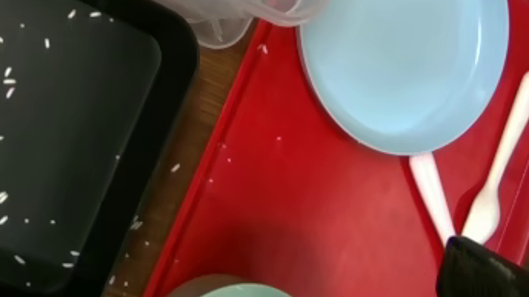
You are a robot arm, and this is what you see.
For alignment with the red tray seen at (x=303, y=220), would you move the gripper left or right?
Right, judging by the image.

Tell me how much farther the gripper must advance to line up with the pale blue plate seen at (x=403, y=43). (Unit: centimeters)
About 27.5 cm, forward only.

How big is the sideways gap from the hand to the white spoon seen at (x=485, y=210), and which way? (Unit: centimeters)
Something like 22.6 cm right.

Sideways distance, fingertips to the pale blue plate? (Unit: centimeters)
Approximately 15.0 cm right.

how much further does the gripper need to advance to be level with the white spoon seen at (x=485, y=210)
(Unit: centimeters)
Approx. 24.2 cm.

Robot, how far forward along the gripper's axis is the red tray from your fingertips? (Unit: centimeters)
The red tray: 20.0 cm.

